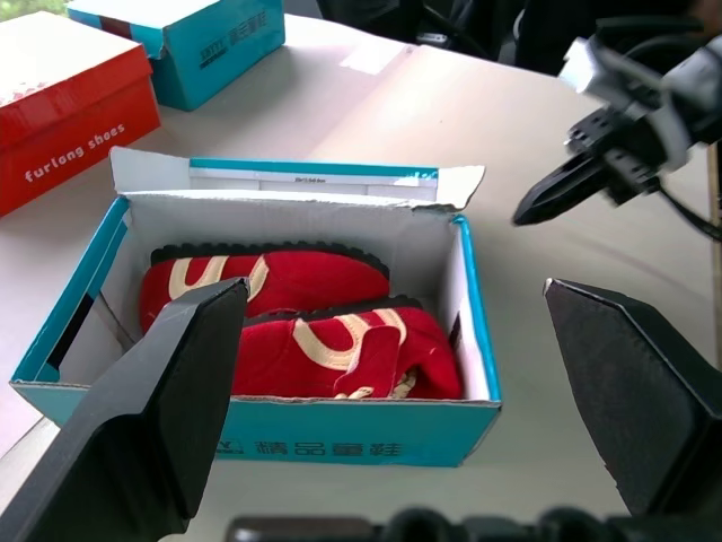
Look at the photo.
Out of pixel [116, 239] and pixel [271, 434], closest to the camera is pixel [271, 434].
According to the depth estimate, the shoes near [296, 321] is 253 mm from the camera.
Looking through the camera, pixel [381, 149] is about 482 mm away.
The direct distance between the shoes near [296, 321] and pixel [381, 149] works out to 286 mm.
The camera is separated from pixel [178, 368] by 66 mm.
